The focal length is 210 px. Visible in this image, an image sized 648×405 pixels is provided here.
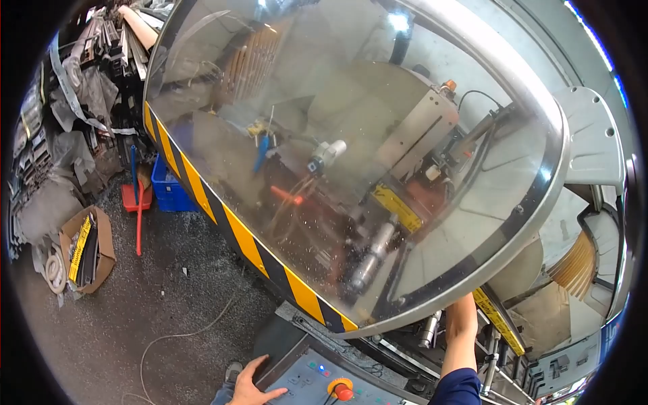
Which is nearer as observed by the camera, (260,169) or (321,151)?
(321,151)

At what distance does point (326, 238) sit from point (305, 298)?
317 mm

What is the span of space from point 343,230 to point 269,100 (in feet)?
2.216

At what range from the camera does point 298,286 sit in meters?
0.316

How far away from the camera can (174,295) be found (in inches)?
41.35

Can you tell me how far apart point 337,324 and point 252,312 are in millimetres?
1204

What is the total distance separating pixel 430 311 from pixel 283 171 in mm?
534

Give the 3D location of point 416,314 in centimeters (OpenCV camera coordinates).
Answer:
(12.3, 14.1, 22.6)

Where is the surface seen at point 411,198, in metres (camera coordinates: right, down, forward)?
(0.304, -0.030, 0.670)

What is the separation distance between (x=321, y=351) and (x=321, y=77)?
2.943 feet

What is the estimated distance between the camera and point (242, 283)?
1.346 m

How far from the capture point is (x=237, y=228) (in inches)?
12.99

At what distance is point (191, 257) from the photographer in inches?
49.65

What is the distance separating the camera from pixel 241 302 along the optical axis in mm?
1266

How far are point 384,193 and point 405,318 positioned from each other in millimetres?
501

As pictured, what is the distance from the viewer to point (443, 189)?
605 millimetres

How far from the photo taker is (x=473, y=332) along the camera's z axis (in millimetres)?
280

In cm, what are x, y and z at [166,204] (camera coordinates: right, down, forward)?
(-123.0, -1.8, 128.9)

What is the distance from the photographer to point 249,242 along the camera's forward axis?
33.2cm
